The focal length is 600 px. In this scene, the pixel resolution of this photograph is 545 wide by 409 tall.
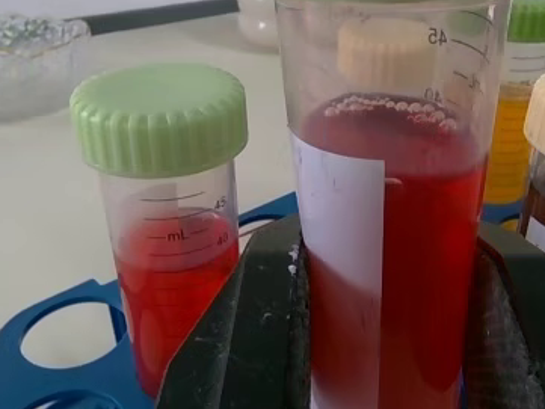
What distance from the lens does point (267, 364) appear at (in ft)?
0.200

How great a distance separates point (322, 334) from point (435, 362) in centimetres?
1.6

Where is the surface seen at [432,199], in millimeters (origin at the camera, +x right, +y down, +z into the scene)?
(18, -1, 66)

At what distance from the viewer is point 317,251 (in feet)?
0.248

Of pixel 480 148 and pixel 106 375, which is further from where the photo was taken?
pixel 106 375

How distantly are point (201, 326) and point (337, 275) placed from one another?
0.059ft

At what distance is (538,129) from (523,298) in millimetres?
64

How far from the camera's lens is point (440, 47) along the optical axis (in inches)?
2.42

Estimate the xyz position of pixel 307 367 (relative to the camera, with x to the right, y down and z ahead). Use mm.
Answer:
(5, 21, 77)

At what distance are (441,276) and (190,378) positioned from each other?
3.2 cm

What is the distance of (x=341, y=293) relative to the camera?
0.076 m

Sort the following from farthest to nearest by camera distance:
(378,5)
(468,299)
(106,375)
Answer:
(106,375), (468,299), (378,5)

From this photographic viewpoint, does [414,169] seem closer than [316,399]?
Yes

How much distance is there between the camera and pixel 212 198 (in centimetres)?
13.0

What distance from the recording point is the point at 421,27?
0.198 feet

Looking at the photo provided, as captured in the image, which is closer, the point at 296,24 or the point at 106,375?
the point at 296,24

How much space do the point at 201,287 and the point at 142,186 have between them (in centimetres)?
3.0

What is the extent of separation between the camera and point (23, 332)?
0.564 ft

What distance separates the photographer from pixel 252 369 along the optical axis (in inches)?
2.39

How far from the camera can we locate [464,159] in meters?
0.066

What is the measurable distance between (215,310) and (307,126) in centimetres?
2.4

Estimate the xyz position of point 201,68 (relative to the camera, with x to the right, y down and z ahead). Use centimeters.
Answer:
(-1.6, -3.1, 13.6)

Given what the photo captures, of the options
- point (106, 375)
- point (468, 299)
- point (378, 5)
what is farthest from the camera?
point (106, 375)
